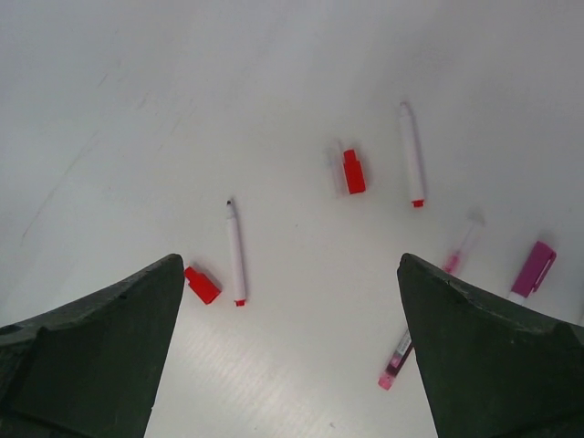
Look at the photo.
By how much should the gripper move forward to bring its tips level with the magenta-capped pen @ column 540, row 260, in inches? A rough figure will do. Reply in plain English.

Projected onto the approach axis, the distance from the fingertips to the magenta-capped pen @ column 540, row 260 comes to 2 inches.

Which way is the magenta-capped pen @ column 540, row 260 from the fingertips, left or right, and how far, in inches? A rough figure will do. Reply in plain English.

The off-center distance of the magenta-capped pen @ column 540, row 260 from the gripper centerline is 7 inches to the right.

